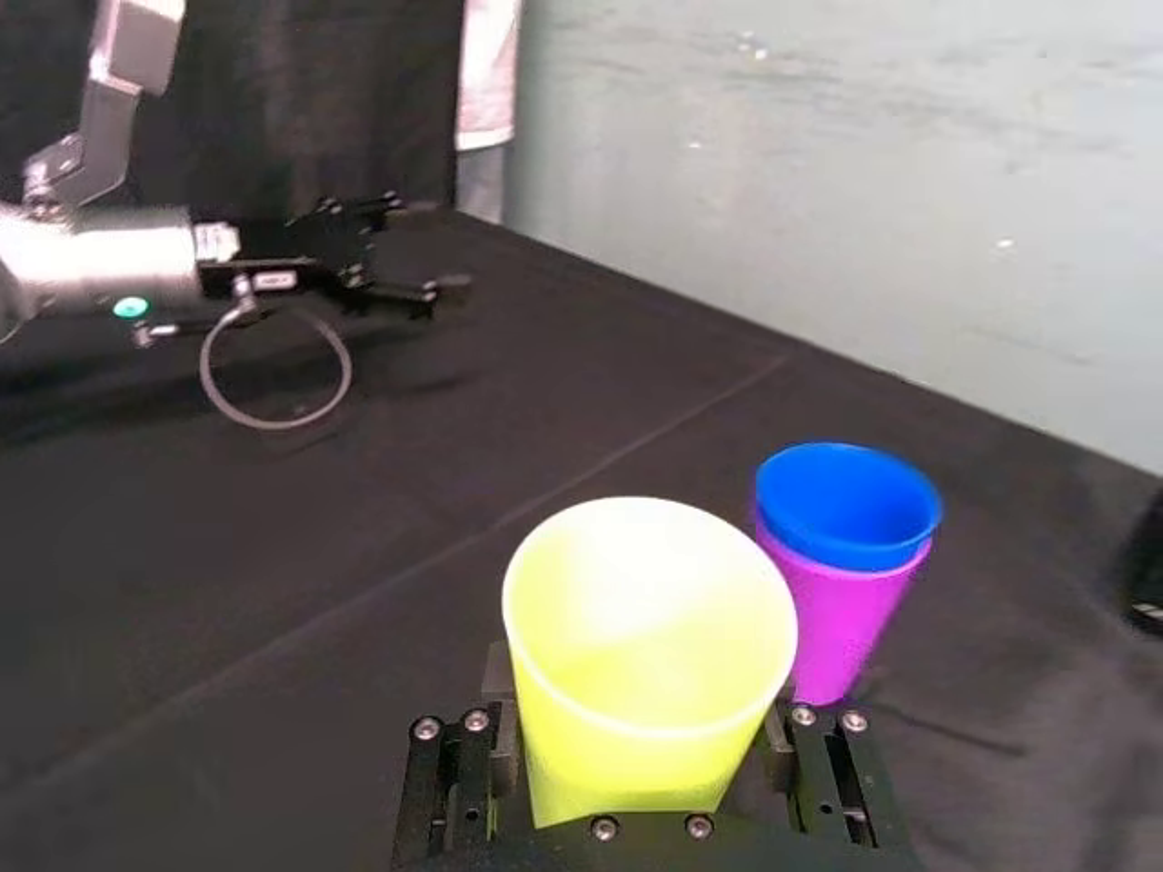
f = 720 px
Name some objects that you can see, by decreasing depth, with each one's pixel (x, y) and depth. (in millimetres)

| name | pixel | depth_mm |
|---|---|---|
| black object | [329, 249] | 416 |
| blue cup | [840, 505] | 293 |
| purple cup | [842, 614] | 251 |

